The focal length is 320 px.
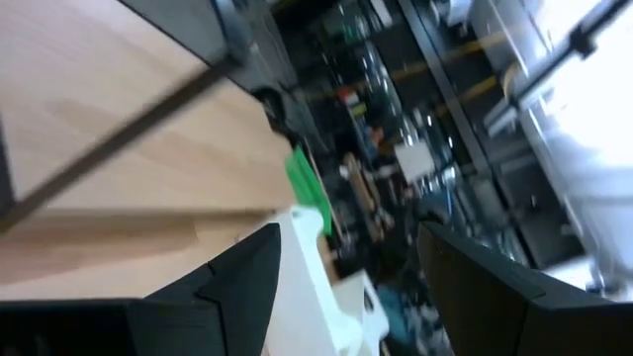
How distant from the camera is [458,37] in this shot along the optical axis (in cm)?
447.8

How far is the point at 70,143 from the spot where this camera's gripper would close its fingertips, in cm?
18.7

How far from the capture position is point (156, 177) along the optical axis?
0.802 feet

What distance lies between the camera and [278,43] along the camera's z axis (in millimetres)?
4775

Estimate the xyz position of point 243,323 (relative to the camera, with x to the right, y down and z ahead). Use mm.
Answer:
(-17, 31, 70)

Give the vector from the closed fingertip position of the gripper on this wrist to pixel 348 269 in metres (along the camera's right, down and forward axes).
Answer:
(0.061, 0.197, 0.676)

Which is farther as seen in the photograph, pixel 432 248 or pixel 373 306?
pixel 373 306

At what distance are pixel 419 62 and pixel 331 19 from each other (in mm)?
1415

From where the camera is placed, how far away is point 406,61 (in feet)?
14.825

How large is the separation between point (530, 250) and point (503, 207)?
0.697m

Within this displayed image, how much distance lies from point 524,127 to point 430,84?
141.8 cm

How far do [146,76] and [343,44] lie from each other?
15.524ft

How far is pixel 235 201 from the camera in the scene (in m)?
0.350

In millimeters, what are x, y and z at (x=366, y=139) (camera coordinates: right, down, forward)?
(658, -583, 4523)

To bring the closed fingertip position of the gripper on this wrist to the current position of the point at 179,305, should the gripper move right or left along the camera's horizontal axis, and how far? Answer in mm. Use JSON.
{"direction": "left", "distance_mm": 31}

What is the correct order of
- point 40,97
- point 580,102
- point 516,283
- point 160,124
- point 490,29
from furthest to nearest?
point 490,29 → point 580,102 → point 40,97 → point 160,124 → point 516,283

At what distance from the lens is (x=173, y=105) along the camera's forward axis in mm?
110

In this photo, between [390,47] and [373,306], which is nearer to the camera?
[373,306]

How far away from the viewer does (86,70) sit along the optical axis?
0.228 meters

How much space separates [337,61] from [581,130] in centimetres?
310.6

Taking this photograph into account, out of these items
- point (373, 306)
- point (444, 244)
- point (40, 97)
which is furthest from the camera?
point (373, 306)

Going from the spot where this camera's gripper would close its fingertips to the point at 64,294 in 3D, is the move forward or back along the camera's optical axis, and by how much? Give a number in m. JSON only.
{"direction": "forward", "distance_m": 0.083}

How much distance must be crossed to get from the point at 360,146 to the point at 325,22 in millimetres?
1892

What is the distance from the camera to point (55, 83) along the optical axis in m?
0.200

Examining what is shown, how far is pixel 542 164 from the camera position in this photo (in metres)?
4.355

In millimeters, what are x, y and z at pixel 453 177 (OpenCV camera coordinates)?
(1900, -54, 4542)

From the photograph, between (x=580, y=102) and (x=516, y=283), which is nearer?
(x=516, y=283)
